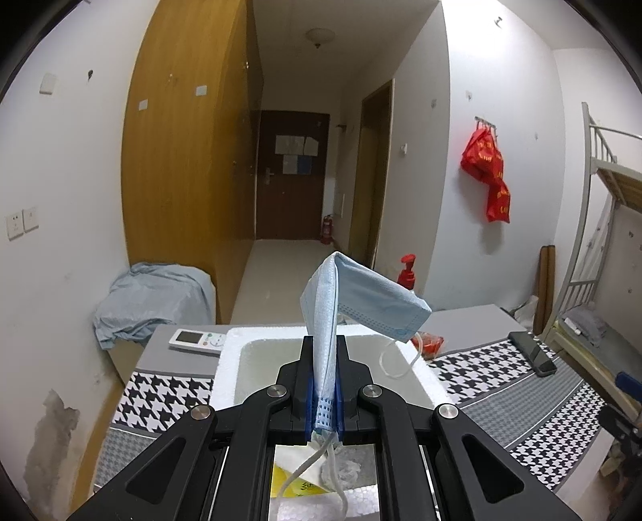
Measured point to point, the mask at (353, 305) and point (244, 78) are 222 centimetres apart.
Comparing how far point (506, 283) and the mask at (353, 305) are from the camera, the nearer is the mask at (353, 305).
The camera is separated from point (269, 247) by 348 centimetres.
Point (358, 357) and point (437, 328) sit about 38 centimetres from each other.
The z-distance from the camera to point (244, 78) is 146 centimetres.
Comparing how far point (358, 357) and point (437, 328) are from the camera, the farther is point (437, 328).
